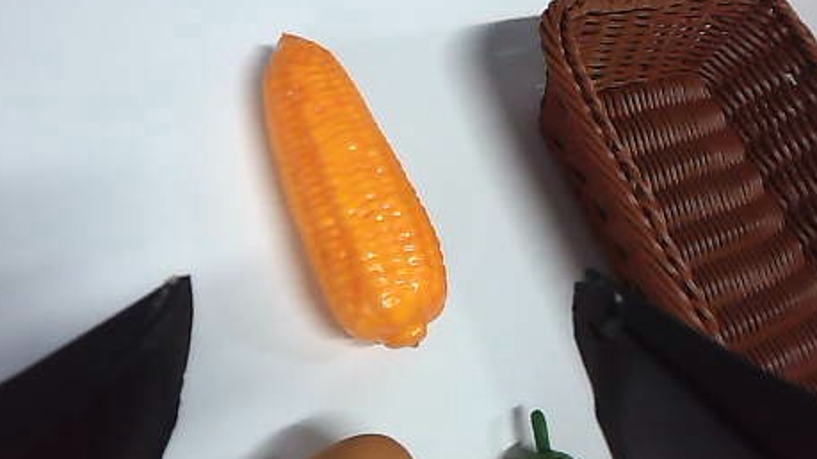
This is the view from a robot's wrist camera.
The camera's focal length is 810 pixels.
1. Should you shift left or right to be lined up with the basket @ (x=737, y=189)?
right
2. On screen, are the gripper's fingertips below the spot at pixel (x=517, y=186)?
yes
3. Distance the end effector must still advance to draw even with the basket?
around 286 millimeters
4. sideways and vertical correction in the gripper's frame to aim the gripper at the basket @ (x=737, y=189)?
right 190 millimeters, then down 108 millimeters
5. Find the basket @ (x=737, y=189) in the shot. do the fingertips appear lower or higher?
lower
